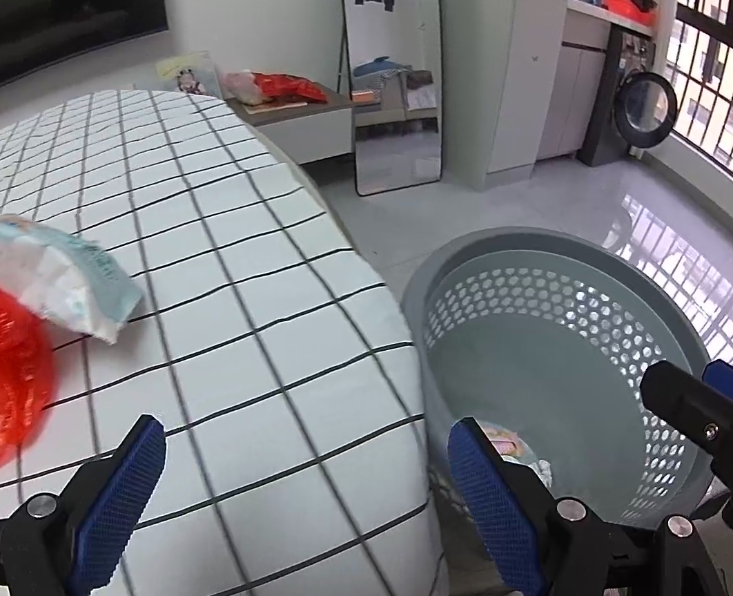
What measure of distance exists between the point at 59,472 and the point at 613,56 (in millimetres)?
2472

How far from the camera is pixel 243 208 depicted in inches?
11.49

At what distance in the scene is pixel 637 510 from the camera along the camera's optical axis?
0.795 feet

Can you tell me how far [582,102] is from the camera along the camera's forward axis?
182.2 centimetres

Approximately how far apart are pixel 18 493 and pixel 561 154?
2410 mm

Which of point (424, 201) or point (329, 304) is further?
point (424, 201)

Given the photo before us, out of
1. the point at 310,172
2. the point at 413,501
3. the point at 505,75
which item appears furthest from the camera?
the point at 310,172

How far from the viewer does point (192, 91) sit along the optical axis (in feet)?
4.01

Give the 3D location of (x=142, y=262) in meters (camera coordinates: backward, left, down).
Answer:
(-0.246, 0.144, -0.024)

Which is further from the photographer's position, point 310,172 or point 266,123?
point 310,172

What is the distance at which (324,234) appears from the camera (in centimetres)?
27.2

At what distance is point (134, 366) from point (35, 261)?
2.95 inches

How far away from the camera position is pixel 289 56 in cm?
136.8

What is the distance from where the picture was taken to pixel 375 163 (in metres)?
1.62

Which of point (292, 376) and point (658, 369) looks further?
point (292, 376)

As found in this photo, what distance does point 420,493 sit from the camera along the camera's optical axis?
0.17 m

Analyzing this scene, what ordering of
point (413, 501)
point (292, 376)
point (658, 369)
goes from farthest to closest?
point (292, 376), point (413, 501), point (658, 369)

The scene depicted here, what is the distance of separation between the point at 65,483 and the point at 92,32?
137.0 centimetres

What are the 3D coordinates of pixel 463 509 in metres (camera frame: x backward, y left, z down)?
(-0.198, -0.054, 0.109)

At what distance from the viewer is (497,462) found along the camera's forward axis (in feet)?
0.30

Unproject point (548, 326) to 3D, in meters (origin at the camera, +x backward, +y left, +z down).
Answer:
(-0.395, -0.182, 0.027)

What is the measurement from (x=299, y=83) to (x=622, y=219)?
156.5 centimetres

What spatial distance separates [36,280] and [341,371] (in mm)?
153
